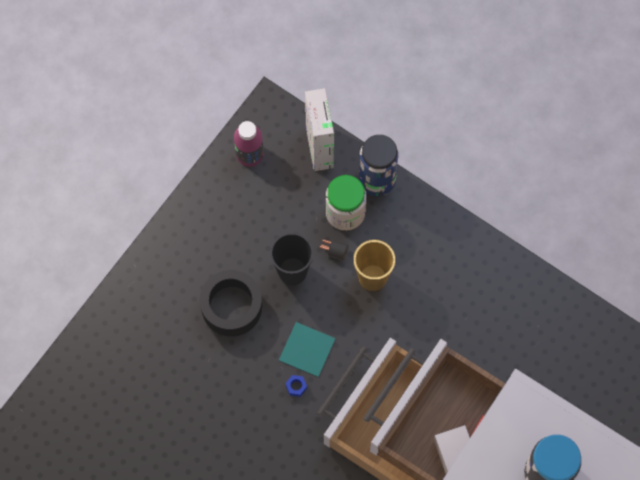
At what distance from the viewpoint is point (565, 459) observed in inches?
103.39

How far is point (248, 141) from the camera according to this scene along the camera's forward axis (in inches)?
122.26

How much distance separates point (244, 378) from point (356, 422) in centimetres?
21.1

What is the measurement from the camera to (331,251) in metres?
3.11

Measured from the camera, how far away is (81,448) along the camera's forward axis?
3.02 meters

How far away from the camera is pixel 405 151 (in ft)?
13.03

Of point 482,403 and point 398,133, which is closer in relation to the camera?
point 482,403

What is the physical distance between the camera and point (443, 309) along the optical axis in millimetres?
3104

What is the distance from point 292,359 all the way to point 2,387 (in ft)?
3.17

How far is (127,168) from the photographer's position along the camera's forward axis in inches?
155.84

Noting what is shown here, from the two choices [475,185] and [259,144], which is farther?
[475,185]

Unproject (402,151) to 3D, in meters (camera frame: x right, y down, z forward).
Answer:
(0.186, -0.200, 3.970)

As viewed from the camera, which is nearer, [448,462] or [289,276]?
[448,462]

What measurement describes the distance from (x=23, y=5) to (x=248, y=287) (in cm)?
132.6

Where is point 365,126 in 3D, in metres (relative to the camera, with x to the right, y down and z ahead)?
(0.103, -0.257, 3.990)

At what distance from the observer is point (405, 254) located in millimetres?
3138

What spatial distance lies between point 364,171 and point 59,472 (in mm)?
740
